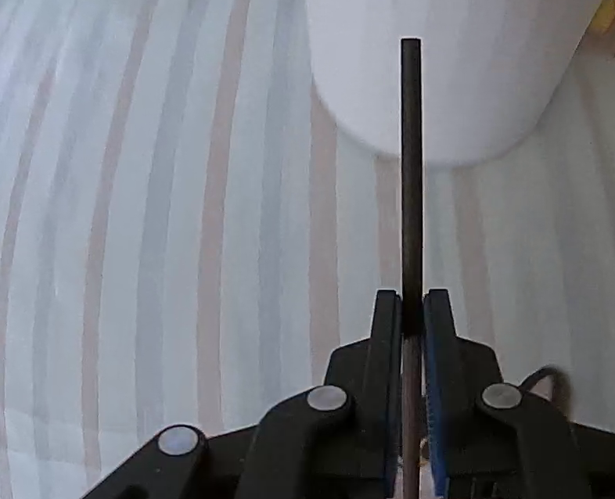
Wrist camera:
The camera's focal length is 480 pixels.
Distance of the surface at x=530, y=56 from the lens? The surface at x=530, y=56 sits about 16.3 centimeters away.
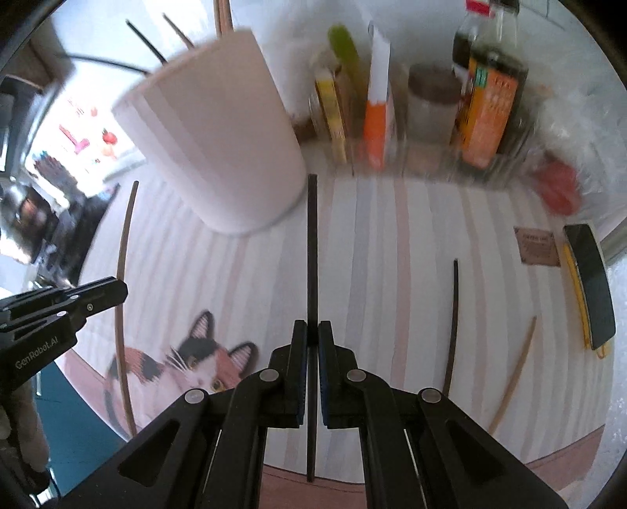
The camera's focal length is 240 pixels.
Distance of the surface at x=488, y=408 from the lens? The surface at x=488, y=408 sits about 15.2 centimeters away.
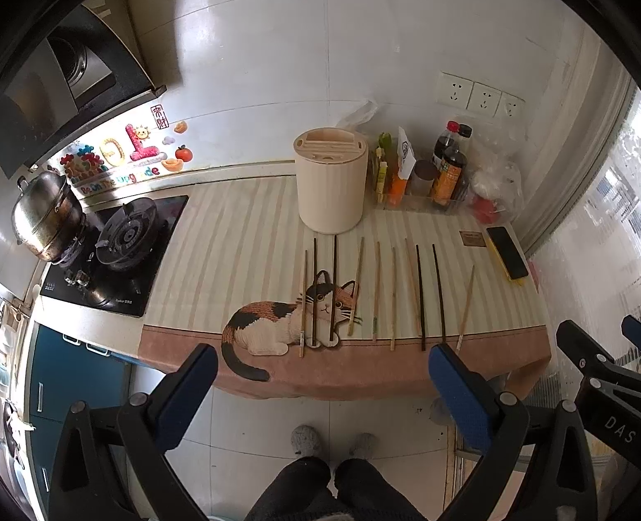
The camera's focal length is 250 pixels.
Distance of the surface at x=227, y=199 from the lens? The surface at x=227, y=199 sits about 66.6 centimeters away.
